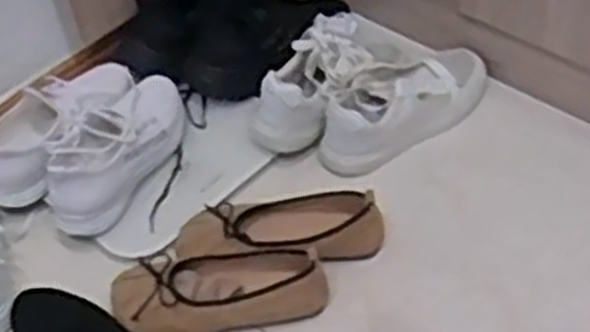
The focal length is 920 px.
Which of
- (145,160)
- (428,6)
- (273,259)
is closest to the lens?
(273,259)

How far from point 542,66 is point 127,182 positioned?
21.55 inches

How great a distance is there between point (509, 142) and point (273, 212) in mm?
333

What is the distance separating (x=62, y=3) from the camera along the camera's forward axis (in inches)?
45.95

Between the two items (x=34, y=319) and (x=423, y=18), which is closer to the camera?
(x=34, y=319)

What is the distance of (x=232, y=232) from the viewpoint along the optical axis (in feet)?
3.463

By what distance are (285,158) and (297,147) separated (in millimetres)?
21

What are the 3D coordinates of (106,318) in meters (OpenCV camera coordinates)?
(-0.206, 0.166, 1.011)

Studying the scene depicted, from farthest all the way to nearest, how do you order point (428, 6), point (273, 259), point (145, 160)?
point (428, 6), point (145, 160), point (273, 259)

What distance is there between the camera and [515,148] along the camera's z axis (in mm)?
1172

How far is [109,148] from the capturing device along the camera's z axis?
1.087 metres

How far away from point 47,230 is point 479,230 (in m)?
0.527

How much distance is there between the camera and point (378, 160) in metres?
1.143

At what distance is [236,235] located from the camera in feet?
3.448

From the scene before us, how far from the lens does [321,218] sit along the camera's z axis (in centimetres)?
104.1

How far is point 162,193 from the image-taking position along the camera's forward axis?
1150mm

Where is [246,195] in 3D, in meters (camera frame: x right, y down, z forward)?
(-0.061, 0.038, 1.167)

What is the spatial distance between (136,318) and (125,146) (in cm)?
21.3

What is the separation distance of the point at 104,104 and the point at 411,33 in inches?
18.44

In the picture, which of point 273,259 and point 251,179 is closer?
point 273,259

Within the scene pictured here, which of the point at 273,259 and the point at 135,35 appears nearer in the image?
the point at 273,259

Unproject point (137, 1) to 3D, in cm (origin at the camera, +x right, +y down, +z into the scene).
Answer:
(-20.5, -21.3, 119.9)

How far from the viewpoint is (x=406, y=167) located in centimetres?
113.8
